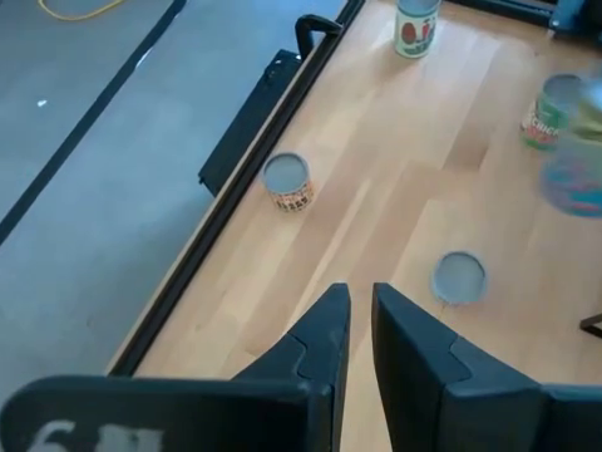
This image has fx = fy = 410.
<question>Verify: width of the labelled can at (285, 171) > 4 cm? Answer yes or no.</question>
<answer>Yes</answer>
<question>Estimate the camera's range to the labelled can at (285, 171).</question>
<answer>54.7 cm</answer>
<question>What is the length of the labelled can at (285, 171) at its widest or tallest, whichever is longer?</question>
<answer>8.3 cm</answer>
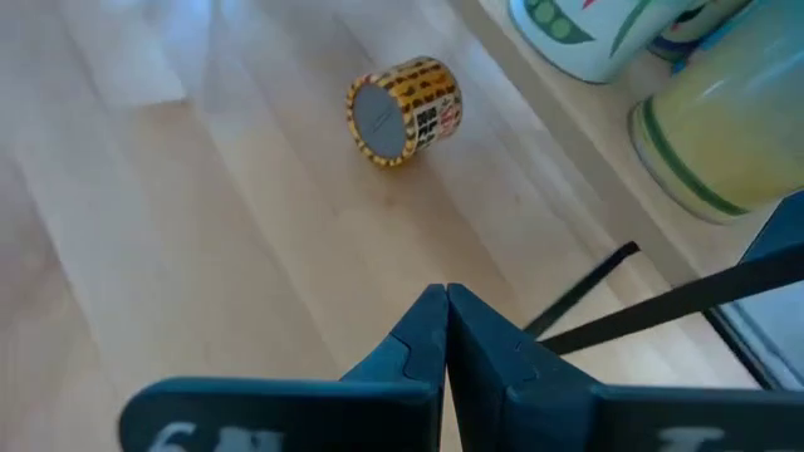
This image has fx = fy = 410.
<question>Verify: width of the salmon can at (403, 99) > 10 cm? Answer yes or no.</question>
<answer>No</answer>
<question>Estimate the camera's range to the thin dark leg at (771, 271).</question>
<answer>13.3 cm</answer>
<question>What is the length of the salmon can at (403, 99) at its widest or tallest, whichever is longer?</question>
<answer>8.5 cm</answer>
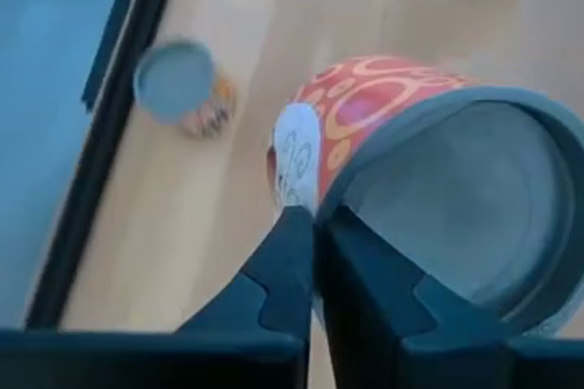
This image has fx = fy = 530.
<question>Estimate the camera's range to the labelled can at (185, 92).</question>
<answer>39.3 cm</answer>
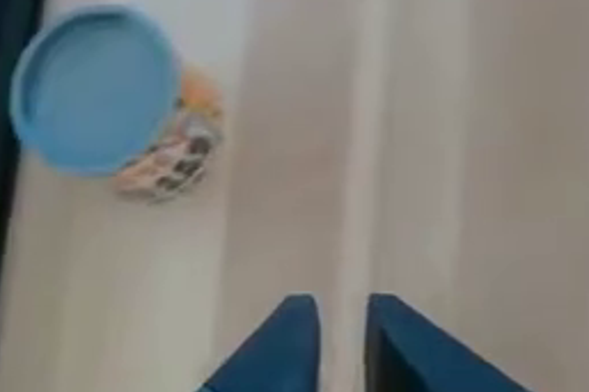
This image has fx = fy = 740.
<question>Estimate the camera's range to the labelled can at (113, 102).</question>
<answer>27.1 cm</answer>
